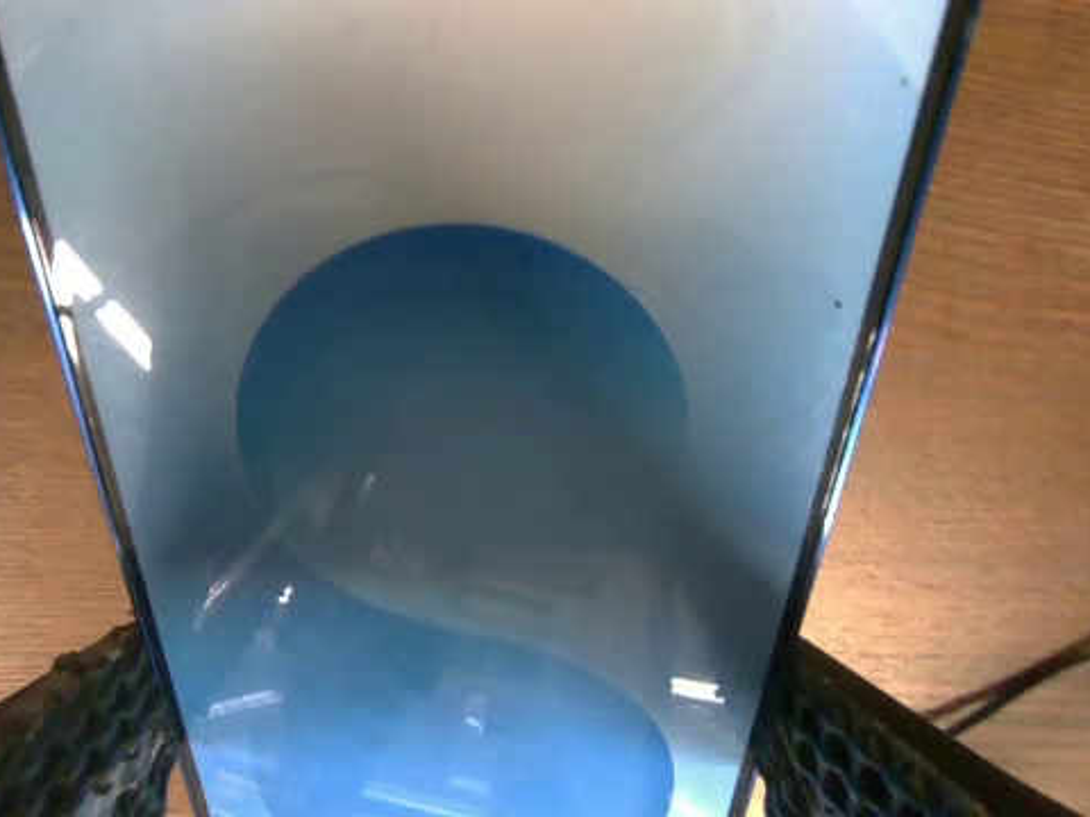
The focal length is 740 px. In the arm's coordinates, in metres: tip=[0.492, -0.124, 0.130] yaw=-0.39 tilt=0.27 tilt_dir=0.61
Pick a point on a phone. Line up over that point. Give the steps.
Phone: pixel (471, 246)
Where the gripper would land: (473, 671)
Gap right in the image ≈ -0.004 m
Gap up in the image ≈ 0.054 m
Image right, in the arm's axes = (cos(yaw), sin(yaw)) = (cos(-0.39), sin(-0.39)) = (0.925, -0.380)
Image up, in the arm's axes = (-sin(yaw), cos(yaw)) = (0.380, 0.925)
Move = gap right × image right + gap up × image up = -0.004 × (0.925, -0.380) + 0.054 × (0.380, 0.925) = (0.017, 0.051) m
Target = tip + move = (0.492, -0.124) + (0.017, 0.051) = (0.509, -0.073) m
Length of the move = √(0.017² + 0.051²) = 0.054 m
Lined up before moving (within 0.02 m)? 0.054 ≥ 0.02, so no
